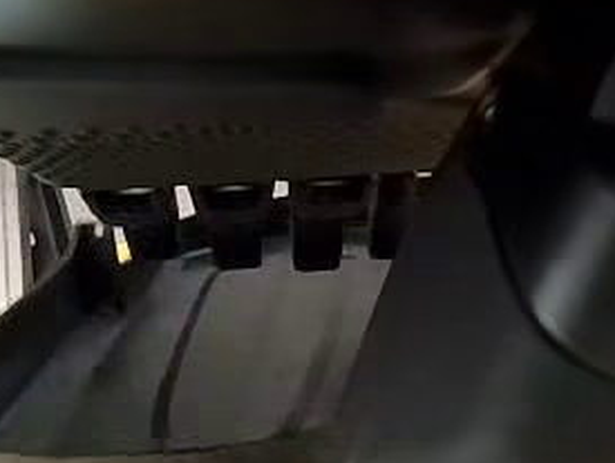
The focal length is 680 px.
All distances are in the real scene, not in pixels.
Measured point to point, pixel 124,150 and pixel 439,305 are 4.2 centimetres apart.
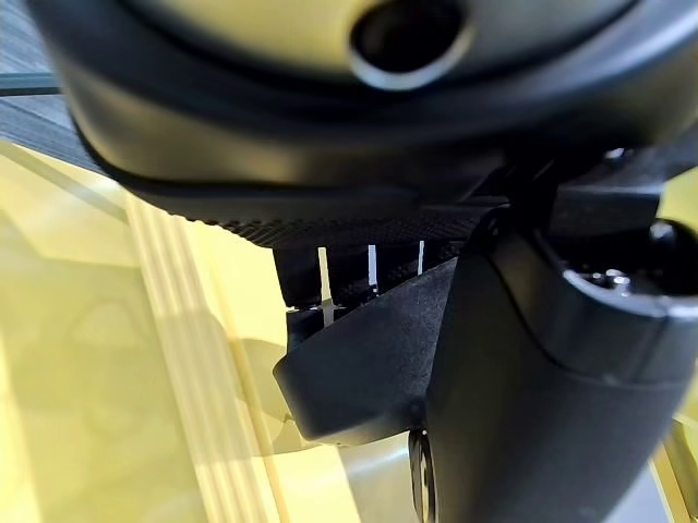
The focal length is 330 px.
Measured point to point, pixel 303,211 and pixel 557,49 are 5.2 centimetres apart.
